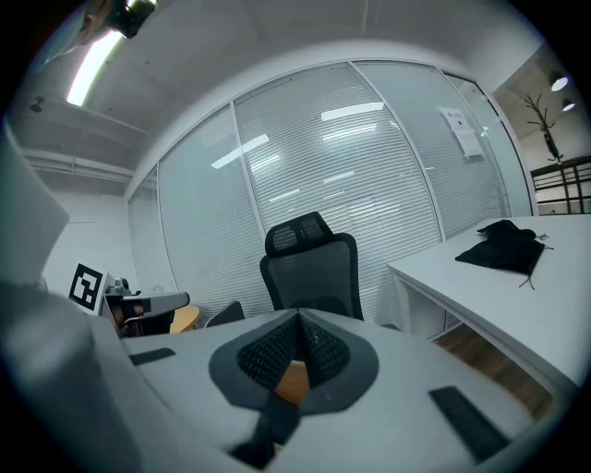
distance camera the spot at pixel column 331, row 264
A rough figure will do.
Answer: 64 cm
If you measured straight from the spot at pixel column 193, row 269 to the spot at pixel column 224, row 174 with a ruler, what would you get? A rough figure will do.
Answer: 81 cm
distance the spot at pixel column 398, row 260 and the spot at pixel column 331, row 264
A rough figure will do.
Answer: 42 cm
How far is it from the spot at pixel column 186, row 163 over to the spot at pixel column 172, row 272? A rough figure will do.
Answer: 102 cm
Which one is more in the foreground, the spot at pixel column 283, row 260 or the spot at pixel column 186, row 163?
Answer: the spot at pixel column 283, row 260
